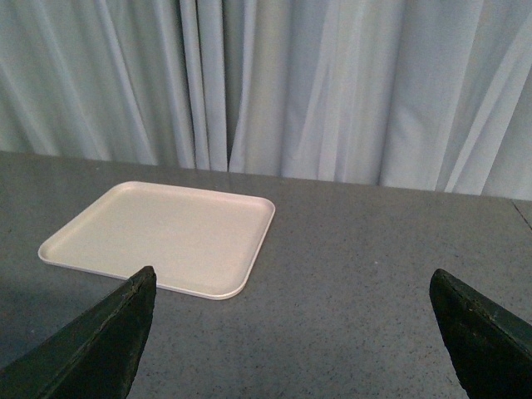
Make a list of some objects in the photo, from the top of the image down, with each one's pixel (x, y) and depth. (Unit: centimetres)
- white curtain: [422, 94]; 49.9 cm
- beige plastic tray: [201, 243]; 49.1 cm

